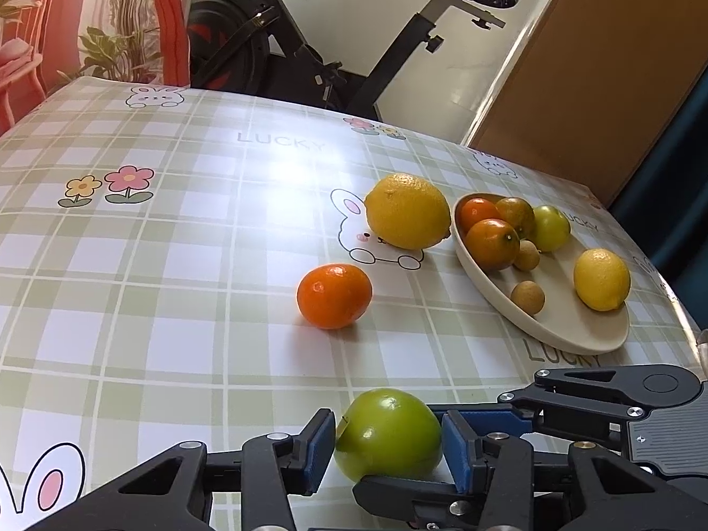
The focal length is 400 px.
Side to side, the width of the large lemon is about 6.3 cm.
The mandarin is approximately 4.1 cm in width.
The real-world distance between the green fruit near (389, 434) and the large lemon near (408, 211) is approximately 16.9 cm.
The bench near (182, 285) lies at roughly 20.0 cm from the camera.
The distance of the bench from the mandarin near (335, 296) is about 8.8 cm.
